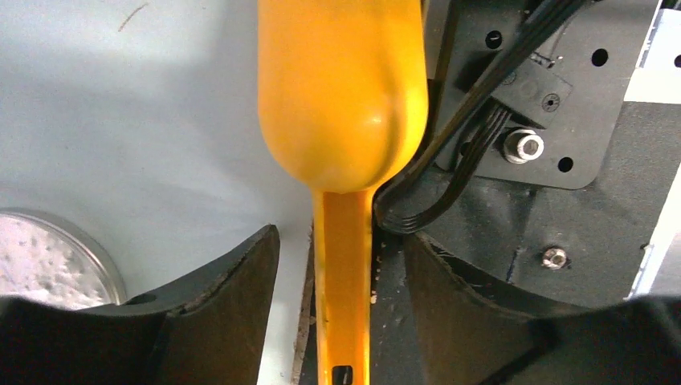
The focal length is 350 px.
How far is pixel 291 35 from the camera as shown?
0.314 feet

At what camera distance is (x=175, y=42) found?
132 mm

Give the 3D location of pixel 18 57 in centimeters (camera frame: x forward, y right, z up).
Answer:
(13.2, -12.5, 5.3)

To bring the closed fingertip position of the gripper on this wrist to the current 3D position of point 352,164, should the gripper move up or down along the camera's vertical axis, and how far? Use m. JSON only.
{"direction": "up", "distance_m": 0.026}

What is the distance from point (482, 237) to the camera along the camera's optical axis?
0.152m

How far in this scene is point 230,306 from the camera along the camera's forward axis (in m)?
0.086

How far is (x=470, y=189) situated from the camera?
145 mm

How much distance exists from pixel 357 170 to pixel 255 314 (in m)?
0.055

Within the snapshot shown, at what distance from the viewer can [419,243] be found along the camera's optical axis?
117 mm

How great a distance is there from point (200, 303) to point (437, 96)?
106 millimetres

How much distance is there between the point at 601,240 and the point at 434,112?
0.095 metres

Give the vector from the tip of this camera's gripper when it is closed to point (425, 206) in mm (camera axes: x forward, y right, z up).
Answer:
(-1, 38, 12)

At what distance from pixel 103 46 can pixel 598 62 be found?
187 mm

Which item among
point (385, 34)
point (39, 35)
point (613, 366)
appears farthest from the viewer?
point (39, 35)

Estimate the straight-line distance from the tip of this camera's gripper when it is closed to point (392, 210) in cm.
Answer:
2.6

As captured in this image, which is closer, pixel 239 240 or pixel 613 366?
pixel 613 366

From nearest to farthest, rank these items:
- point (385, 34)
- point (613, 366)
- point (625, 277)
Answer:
1. point (613, 366)
2. point (385, 34)
3. point (625, 277)

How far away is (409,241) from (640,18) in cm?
11.4

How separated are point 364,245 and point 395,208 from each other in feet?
0.086

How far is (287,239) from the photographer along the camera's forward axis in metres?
0.155

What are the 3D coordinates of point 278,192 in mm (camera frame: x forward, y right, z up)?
(149, -28, 1)

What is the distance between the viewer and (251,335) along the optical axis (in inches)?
4.10

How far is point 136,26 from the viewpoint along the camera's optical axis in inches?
5.13

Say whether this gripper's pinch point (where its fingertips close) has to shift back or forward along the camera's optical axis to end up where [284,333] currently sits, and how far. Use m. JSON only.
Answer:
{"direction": "forward", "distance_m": 0.019}

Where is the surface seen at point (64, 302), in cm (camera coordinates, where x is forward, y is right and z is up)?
(15.8, -12.9, -5.1)

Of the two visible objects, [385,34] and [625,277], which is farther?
[625,277]
